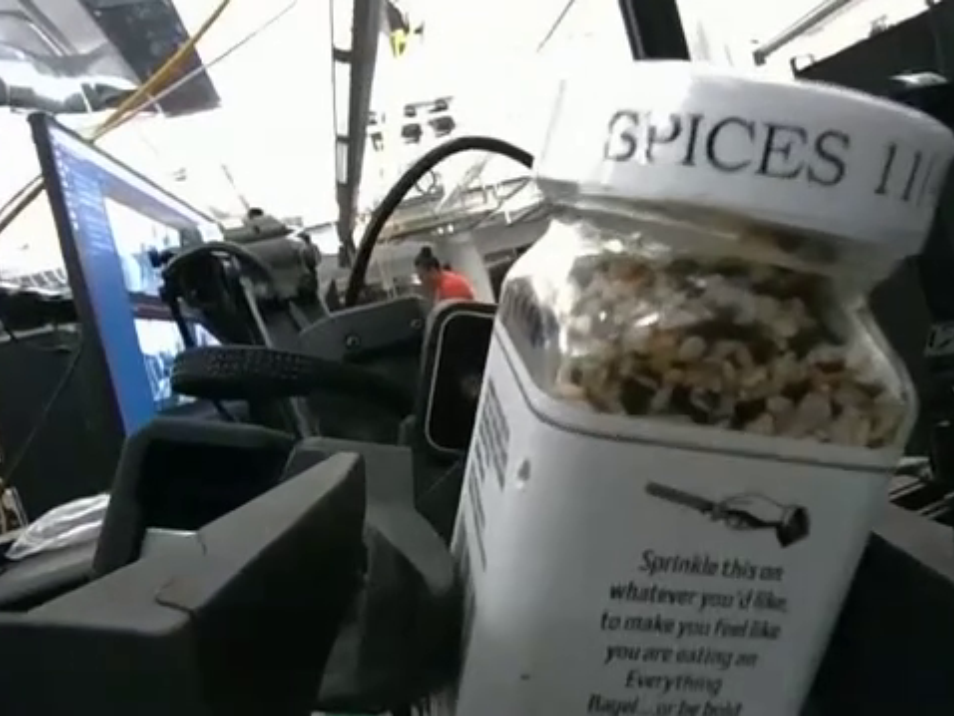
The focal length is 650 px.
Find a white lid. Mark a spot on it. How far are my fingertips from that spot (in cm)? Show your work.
Where the fingertips would meet: pixel (554, 477), depth ≈ 11.0 cm
White lid: pixel (805, 156), depth ≈ 5.9 cm
Ahead = object depth - fingertip depth = 5.9 - 11.0 = -5.1 cm
Right of the fingertips ≈ 1.8 cm
Down from the fingertips ≈ -3.8 cm
Total distance = sqrt(ahead^2 + right^2 + down^2) = sqrt((-5.1)^2 + 1.8^2 + (-3.8)^2) = 6.6 cm
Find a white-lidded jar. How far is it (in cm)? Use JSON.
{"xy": [695, 417], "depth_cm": 6.4}
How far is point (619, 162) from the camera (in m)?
0.064
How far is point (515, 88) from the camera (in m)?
3.837
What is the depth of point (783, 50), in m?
3.472
